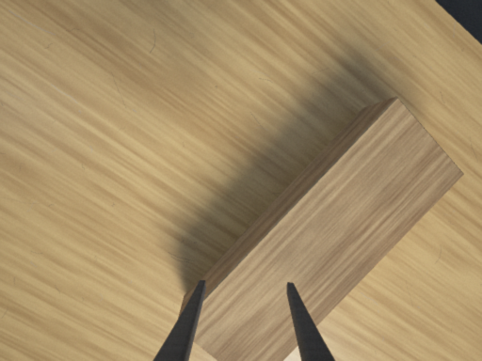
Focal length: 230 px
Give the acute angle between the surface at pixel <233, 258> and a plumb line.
about 1 deg
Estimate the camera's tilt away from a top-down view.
about 8 deg
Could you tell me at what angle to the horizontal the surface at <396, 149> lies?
about 0 deg
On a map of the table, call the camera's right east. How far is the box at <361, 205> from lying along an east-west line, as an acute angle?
about 46 deg
